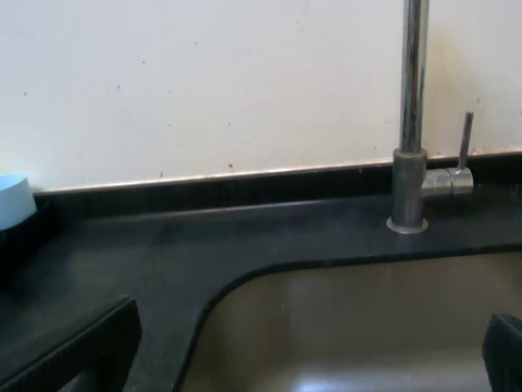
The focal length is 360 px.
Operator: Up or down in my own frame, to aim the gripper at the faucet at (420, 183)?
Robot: down
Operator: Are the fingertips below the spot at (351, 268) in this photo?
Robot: yes
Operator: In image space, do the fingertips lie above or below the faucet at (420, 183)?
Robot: below
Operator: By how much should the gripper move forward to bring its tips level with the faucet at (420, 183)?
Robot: 28.1 centimetres
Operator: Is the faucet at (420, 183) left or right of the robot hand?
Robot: right
